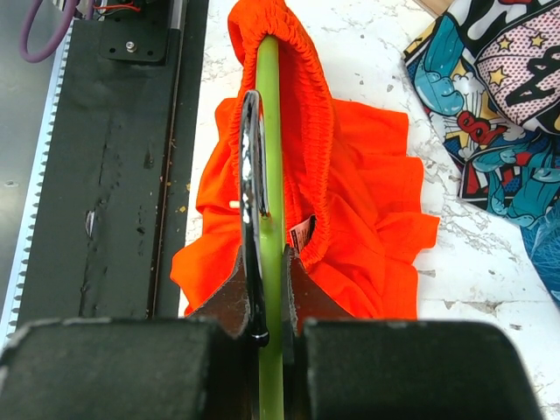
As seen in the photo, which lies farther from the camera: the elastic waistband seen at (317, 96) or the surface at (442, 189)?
the surface at (442, 189)
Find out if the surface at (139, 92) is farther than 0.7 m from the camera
no
